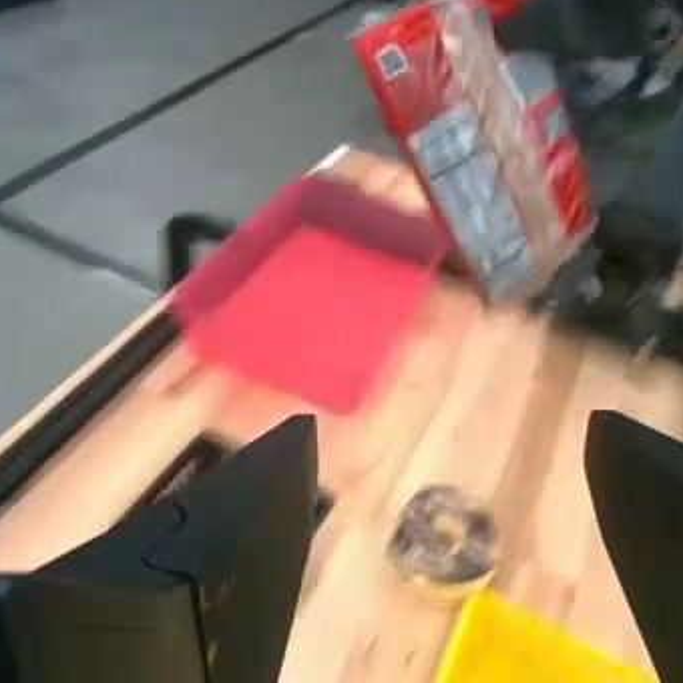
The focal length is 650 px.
tool tip to the red popcorn bag at (471, 101), distance please
Measure in inches. Return JSON.
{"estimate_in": 11.3}

